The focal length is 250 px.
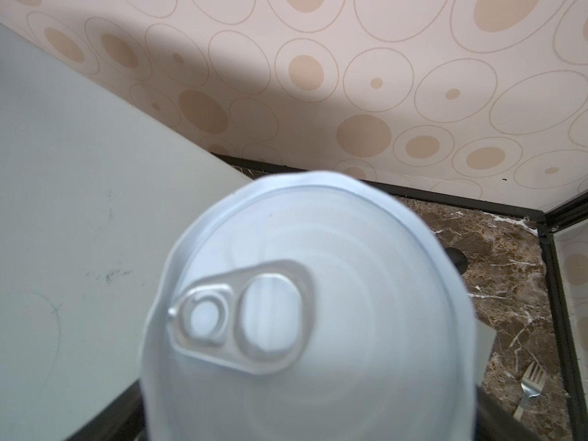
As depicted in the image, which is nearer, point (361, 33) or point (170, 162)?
point (170, 162)

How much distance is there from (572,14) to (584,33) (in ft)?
0.094

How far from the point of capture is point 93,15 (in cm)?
39.4

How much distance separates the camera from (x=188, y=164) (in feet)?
0.505

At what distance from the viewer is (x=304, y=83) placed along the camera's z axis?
15.95 inches

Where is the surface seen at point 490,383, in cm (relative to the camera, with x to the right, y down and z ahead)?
(31.4, 24.3, 38.4)

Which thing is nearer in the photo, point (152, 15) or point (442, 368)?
point (442, 368)

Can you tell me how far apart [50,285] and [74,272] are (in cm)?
1.2

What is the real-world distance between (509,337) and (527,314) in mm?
54

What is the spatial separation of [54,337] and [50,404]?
0.026 meters

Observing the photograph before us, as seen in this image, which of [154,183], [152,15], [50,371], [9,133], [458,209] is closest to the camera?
[50,371]

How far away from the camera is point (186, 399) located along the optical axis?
0.229ft

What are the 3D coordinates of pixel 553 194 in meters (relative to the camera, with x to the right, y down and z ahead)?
(0.508, -0.048, 0.463)

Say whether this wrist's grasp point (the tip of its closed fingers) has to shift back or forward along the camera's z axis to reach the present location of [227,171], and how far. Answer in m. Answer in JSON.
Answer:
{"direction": "forward", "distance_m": 0.055}

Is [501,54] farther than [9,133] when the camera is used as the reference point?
Yes

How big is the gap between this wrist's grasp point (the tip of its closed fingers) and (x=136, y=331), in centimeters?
7.9

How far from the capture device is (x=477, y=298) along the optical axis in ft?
1.423

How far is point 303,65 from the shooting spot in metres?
0.380

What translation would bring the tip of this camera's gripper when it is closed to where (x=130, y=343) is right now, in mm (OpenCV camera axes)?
(-77, 3, 21)

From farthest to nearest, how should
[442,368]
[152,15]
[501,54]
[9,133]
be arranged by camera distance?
[152,15]
[501,54]
[9,133]
[442,368]

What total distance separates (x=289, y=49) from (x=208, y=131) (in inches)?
11.24

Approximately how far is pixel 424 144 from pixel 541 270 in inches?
12.16

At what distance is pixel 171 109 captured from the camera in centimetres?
54.0

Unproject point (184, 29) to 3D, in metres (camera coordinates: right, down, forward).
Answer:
(-0.165, -0.271, 0.377)

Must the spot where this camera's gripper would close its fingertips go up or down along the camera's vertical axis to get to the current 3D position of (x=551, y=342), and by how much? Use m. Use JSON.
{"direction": "down", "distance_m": 0.141}

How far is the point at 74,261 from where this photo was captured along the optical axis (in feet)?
0.441

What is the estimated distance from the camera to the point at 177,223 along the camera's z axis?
0.138 metres
